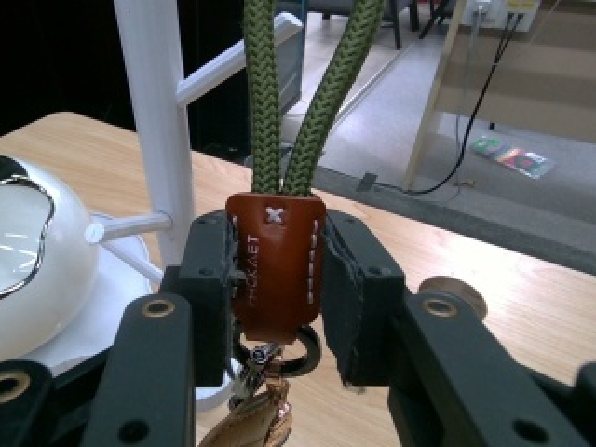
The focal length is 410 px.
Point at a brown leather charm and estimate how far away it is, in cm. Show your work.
Location: (278, 220)
Edges: (268, 340), (276, 195)
Size in pixels = sqrt((276 - 268)^2 + (340 - 195)^2) = 145 px
True size ≈ 3.1 cm
Depth = focal length * true size / size in pixels = 410 * 3.1 / 145 = 8.8 cm
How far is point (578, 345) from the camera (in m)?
0.28
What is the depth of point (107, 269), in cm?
32.3
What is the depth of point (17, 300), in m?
0.21
